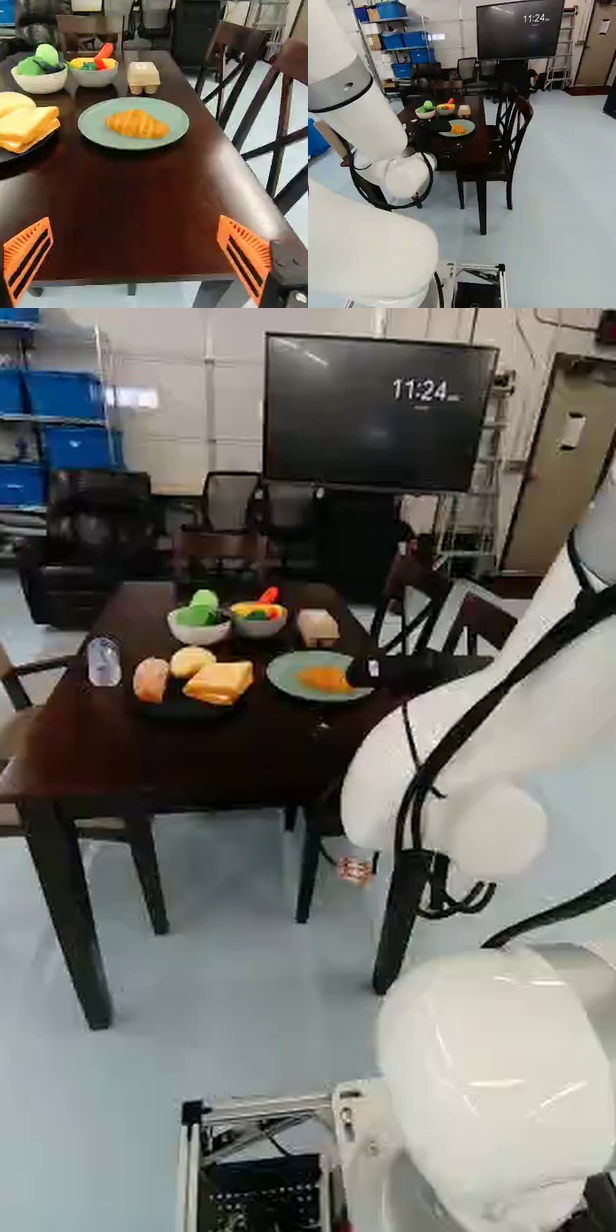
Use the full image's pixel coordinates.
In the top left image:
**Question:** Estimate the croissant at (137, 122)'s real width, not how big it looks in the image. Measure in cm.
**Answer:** 6.0 centimeters

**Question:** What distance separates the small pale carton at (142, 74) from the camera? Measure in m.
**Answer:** 0.617 meters

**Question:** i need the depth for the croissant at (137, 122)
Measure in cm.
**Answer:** 43.8 centimeters

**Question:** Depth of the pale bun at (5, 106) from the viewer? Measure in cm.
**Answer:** 46.2 centimeters

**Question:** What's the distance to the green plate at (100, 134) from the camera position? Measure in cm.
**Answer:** 45.3 centimeters

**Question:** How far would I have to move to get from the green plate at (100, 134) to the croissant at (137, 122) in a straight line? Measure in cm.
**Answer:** 8.4 centimeters

